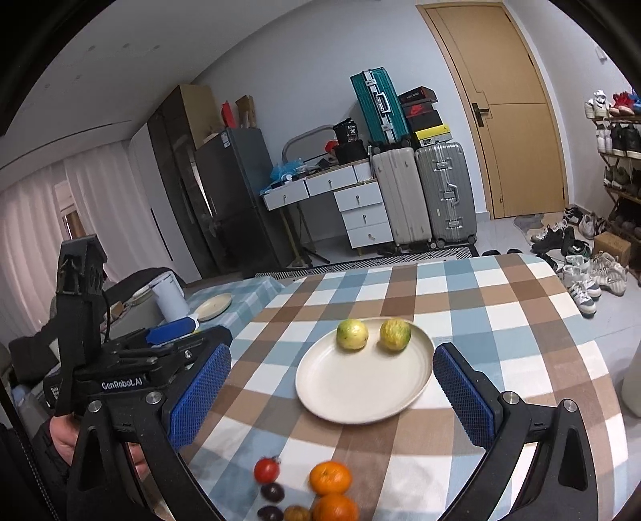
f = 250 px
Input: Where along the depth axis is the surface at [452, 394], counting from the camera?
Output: 8.6 centimeters.
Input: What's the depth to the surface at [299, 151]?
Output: 216.0 centimeters.
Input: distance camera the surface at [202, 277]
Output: 292.2 centimeters.
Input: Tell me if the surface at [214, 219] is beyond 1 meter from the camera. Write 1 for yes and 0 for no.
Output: 1
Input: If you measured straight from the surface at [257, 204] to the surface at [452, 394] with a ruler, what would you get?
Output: 221.7 centimeters.
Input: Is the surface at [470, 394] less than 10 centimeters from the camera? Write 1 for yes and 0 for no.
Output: 1
